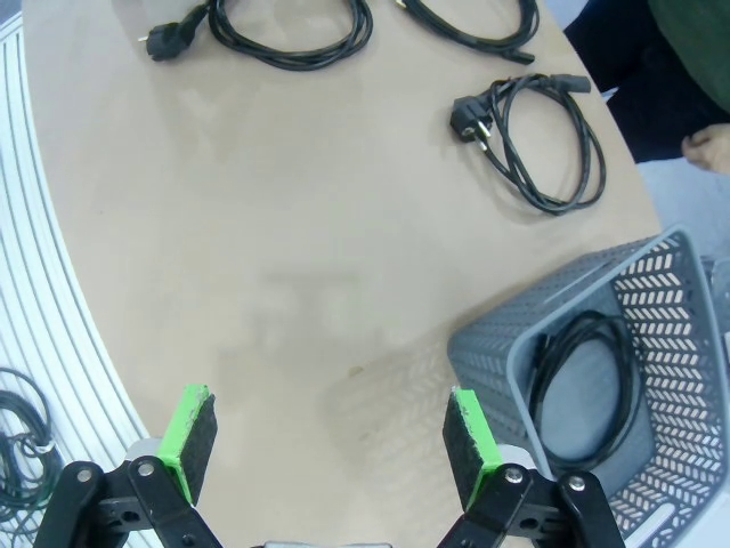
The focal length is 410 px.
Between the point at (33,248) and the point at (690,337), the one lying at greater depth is the point at (33,248).
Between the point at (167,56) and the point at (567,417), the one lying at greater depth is the point at (567,417).
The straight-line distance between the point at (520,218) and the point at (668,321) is 186 mm.
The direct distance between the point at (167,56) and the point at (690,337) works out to 557 mm.
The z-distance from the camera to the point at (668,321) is 332 mm.
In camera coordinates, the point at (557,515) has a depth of 80 mm.
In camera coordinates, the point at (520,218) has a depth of 382 mm.
